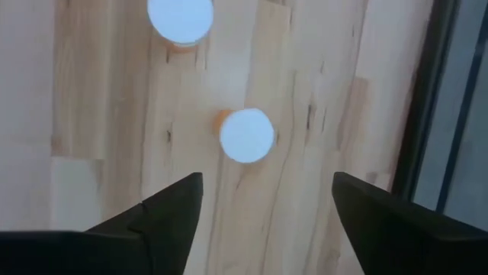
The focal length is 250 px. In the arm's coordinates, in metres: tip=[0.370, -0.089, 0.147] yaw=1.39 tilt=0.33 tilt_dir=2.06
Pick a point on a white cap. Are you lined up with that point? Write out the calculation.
White cap: pixel (246, 130)
Where the gripper would land: (227, 144)
Offset right in the picture: about 0.016 m
Offset up in the picture: about 0.011 m
Picture right, in the arm's axes = (cos(yaw), sin(yaw)) = (cos(1.39), sin(1.39)) = (0.180, 0.984)
Picture up, in the arm's axes = (-sin(yaw), cos(yaw)) = (-0.984, 0.180)
Move = offset right * picture right + offset up * picture up = 0.016 * (0.180, 0.984) + 0.011 * (-0.984, 0.180) = (-0.008, 0.018) m
Goal = tip + move = (0.370, -0.089) + (-0.008, 0.018) = (0.362, -0.071) m
Length of the move = sqrt((-0.008)^2 + 0.018^2) = 0.01970 m
Lined up (within 0.02 m)? 0.01970 < 0.02, so yes
